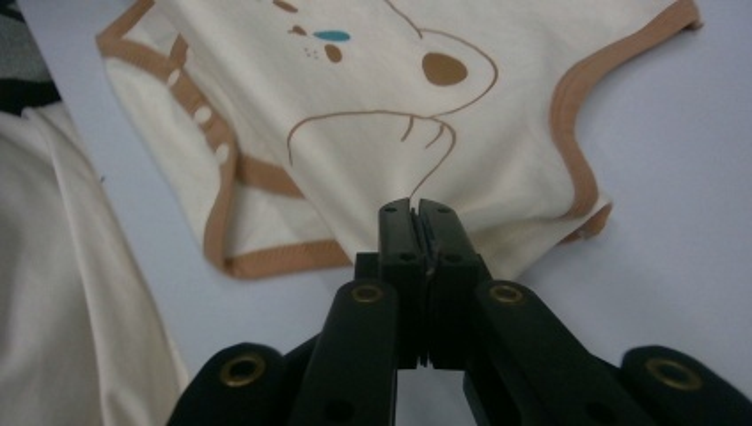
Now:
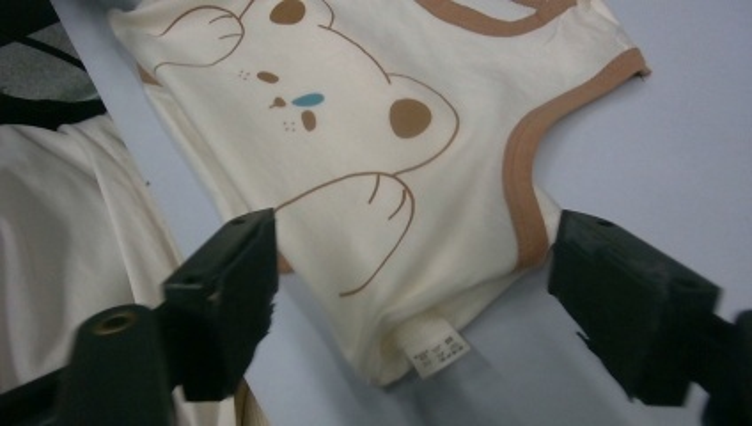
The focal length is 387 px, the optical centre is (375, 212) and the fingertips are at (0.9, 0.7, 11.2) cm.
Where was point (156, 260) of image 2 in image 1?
[117, 264]
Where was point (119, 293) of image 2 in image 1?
[71, 304]
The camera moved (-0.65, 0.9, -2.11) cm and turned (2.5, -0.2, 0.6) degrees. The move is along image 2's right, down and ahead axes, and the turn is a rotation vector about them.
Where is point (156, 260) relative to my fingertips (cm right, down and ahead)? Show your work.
In image 1: (117, 264)
Lens distortion: small
With the camera's turn undone = (117, 264) rotated by (-2.5, 0.2, -0.6) degrees = (118, 284)
Disparity in x = 118 - 156 = -38 px
Pixels from centre = 118 - 375 = -257 px
Depth = (focal length * move right - pixels from centre * move ahead) / disparity = (387 * (-0.65) - (-257) * (-2.11)) / (-38) = (-251.55 - 542.27) / (-38) = -793.82 / (-38) = 20.9 cm
Right of the camera = (x - centre x) * depth / focal length = (156 - 375) * 20.9 / 387 = -11.8 cm
Down from the camera = (y - centre y) * depth / focal length = (260 - 212) * 20.9 / 387 = 2.6 cm
Offset = (right, down, depth) - fingertips = (-11.8, 2.6, 20.9) - (0.9, 0.7, 11.2) = (-12.7, 1.9, 9.7) cm
Between the fingers? no
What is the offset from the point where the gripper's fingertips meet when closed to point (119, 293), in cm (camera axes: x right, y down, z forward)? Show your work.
In image 1: (71, 304)
Lens distortion: small
With the camera's turn undone = (71, 304) rotated by (-2.5, 0.2, -0.6) degrees = (71, 325)
Disparity in x = 71 - 119 = -48 px
Pixels from centre = 71 - 375 = -304 px
Depth = (focal length * move right - pixels from centre * move ahead) / disparity = (387 * (-0.65) - (-304) * (-2.11)) / (-48) = (-251.55 - 641.44) / (-48) = -892.99 / (-48) = 18.6 cm
Right of the camera = (x - centre x) * depth / focal length = (119 - 375) * 18.6 / 387 = -12.3 cm
Down from the camera = (y - centre y) * depth / focal length = (293 - 212) * 18.6 / 387 = 3.9 cm
Offset = (right, down, depth) - fingertips = (-12.3, 3.9, 18.6) - (0.9, 0.7, 11.2) = (-13.2, 3.2, 7.4) cm
Between the fingers? no
